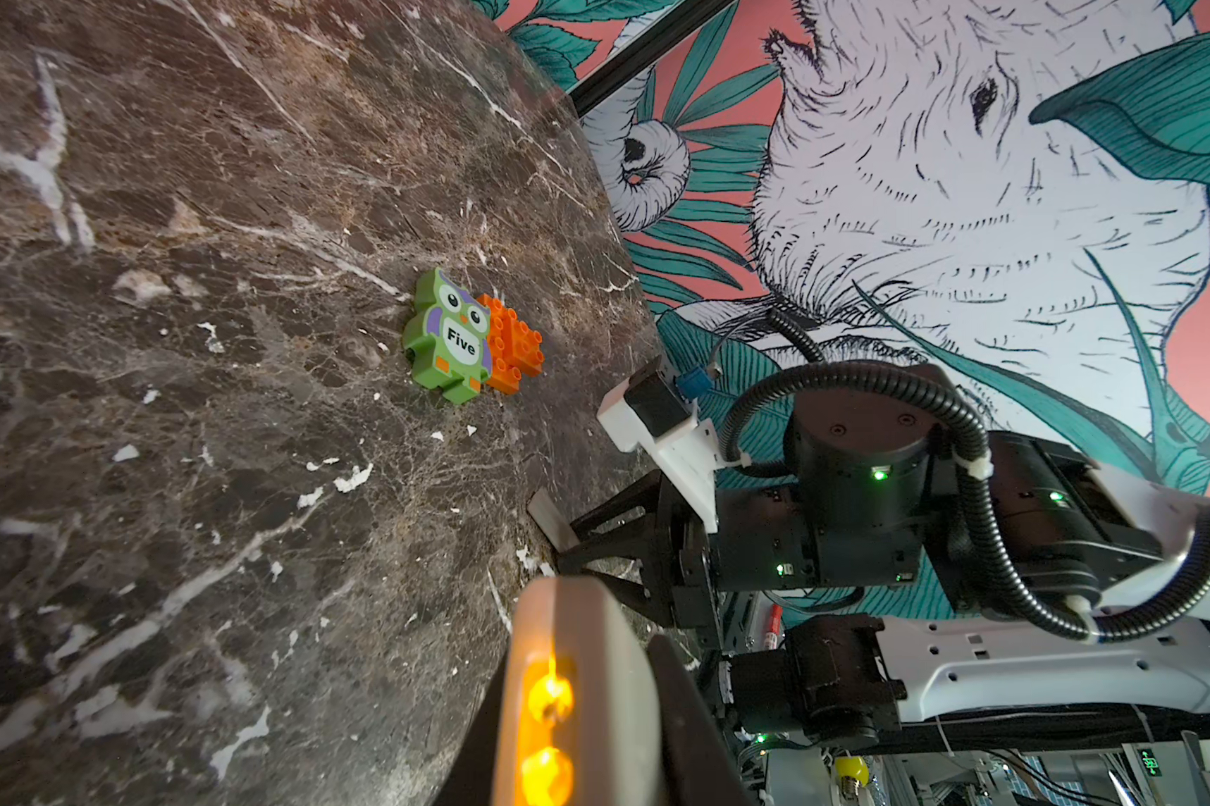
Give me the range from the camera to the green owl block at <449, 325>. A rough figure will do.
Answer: 11 in
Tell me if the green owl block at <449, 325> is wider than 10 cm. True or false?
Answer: False
